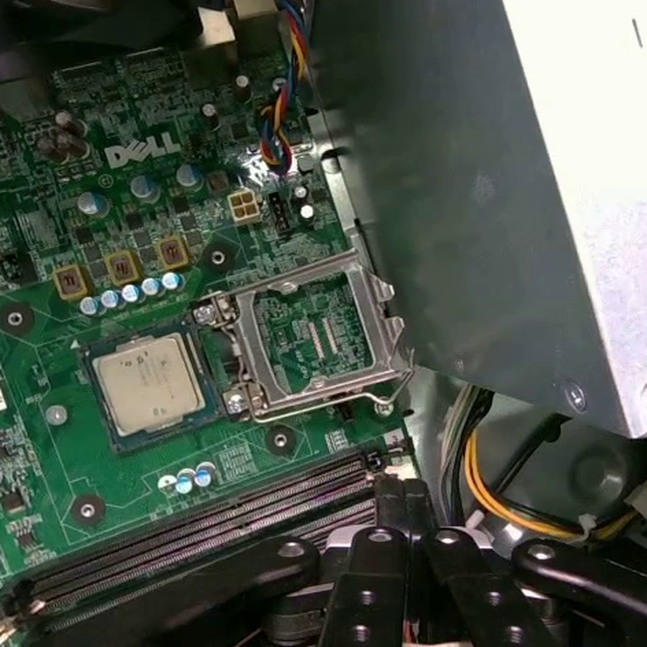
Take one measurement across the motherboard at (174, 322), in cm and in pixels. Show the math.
Real span ≈ 18.8 cm
Edge pixels: (174, 51), (174, 550)
Span in the image = 550 − 51 = 499 px
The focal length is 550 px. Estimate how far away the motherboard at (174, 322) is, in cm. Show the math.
Distance from the camera = focal length × real span / span in the image = 550 × 18.8 / 499 = 20.7 cm
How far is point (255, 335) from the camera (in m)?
0.209
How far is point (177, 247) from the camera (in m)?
0.200
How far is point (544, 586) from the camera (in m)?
0.100
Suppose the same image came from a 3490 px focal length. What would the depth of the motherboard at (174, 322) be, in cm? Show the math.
Distance from the camera = focal length × real span / span in the image = 3490 × 18.8 / 499 = 131.5 cm
